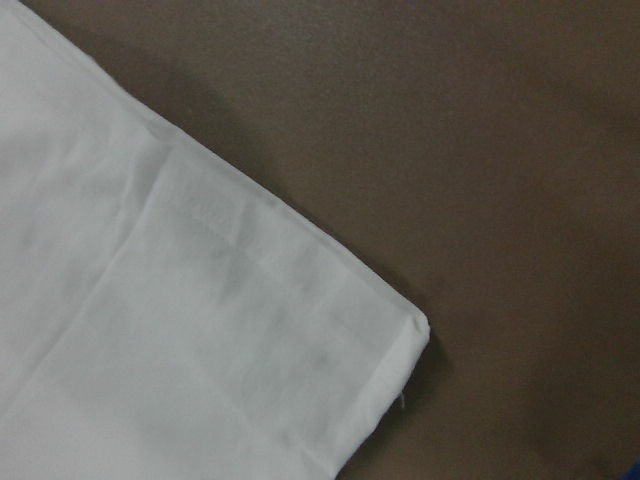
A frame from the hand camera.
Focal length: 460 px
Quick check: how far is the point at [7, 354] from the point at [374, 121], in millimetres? 196 millimetres
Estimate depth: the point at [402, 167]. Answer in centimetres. 16.5 centimetres
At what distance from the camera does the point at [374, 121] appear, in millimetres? 169 millimetres
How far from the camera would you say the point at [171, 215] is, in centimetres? 18.7 centimetres
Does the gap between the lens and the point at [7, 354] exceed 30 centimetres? no
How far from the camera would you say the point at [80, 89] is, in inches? 7.9 inches
